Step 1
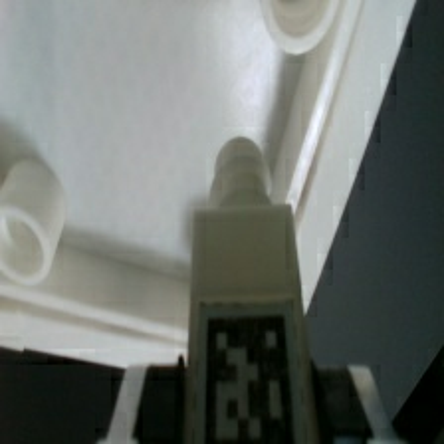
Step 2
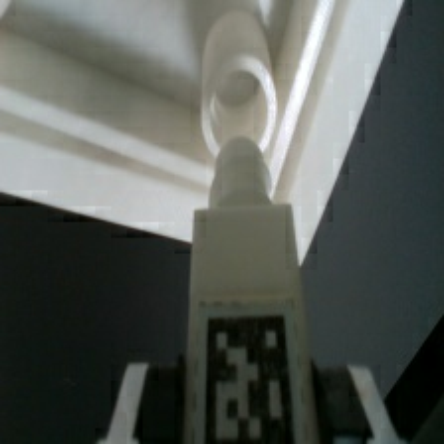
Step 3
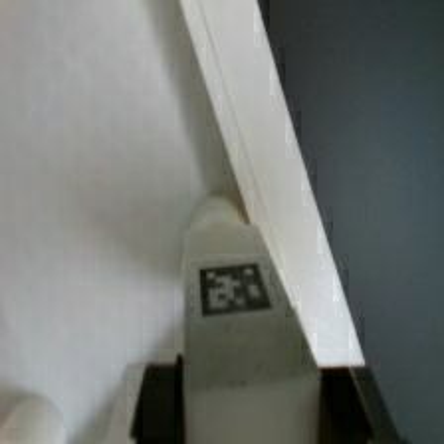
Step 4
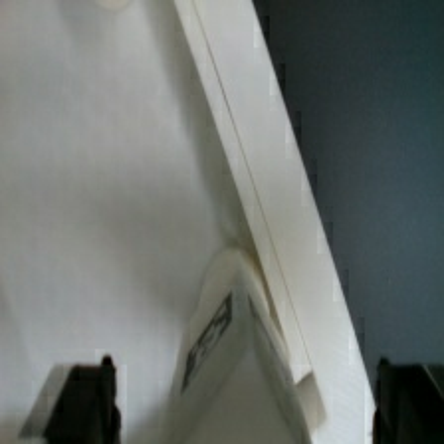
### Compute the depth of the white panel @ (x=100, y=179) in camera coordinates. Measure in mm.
157

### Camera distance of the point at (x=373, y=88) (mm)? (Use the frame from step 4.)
155

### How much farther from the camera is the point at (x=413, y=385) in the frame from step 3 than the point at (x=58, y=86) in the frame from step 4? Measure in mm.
27

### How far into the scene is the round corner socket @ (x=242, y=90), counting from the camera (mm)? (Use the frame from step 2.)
162

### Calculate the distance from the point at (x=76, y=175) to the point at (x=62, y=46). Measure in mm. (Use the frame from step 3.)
35

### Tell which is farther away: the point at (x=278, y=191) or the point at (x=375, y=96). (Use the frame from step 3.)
point at (x=375, y=96)

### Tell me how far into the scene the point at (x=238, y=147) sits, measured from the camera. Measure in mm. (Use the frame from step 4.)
131

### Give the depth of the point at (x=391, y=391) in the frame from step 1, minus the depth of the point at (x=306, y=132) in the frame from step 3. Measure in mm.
132

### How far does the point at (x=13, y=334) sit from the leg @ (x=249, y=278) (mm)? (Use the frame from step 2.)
226

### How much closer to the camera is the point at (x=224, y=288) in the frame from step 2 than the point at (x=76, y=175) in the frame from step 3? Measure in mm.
71

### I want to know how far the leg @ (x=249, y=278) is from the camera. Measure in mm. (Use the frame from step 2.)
84

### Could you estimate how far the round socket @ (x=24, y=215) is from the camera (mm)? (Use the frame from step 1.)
162

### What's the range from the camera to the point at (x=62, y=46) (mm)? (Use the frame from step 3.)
148

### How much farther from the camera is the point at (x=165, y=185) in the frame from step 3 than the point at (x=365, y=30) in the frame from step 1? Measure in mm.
23

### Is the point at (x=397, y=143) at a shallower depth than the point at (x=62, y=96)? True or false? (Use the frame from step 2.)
False.

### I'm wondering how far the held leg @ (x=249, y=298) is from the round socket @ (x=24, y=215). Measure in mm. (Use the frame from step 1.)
136

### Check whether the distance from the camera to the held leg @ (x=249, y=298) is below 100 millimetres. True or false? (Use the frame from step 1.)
True.

